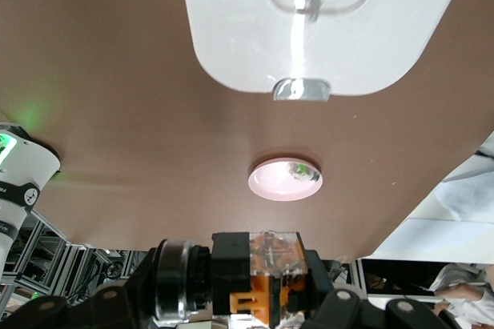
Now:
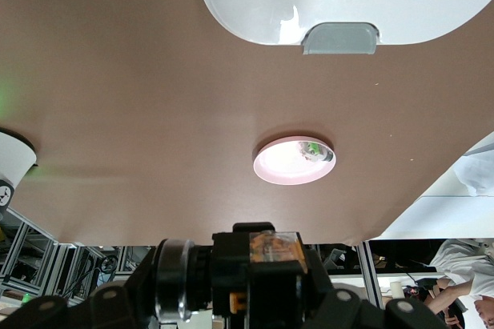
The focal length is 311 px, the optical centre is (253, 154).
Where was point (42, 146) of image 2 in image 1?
[66, 155]
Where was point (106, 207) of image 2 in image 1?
[116, 212]
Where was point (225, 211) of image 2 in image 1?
[224, 222]
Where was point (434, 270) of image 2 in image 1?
[432, 294]
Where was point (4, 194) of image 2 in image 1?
[32, 196]
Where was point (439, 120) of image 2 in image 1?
[414, 149]
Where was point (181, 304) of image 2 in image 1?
moved
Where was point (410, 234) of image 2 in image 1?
[401, 255]
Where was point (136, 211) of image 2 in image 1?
[143, 218]
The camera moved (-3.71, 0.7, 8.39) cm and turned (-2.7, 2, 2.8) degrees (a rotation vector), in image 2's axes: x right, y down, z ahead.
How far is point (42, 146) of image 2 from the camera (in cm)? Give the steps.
Match in image 1: (66, 155)
Lens distortion: small
With the camera's turn undone = (66, 155) rotated by (2.7, -2, -2.8) degrees = (51, 150)
Shift in x = 51 - 42 = 9 px, too small to triangulate
Estimated depth ≈ 63.4 cm
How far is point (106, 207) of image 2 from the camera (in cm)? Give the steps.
Match in image 1: (116, 212)
Lens distortion: small
With the camera's turn undone = (116, 212) rotated by (2.7, -2, -2.8) degrees = (107, 205)
Shift in y = 205 - 207 = -2 px, too small to triangulate
Estimated depth ≈ 89.3 cm
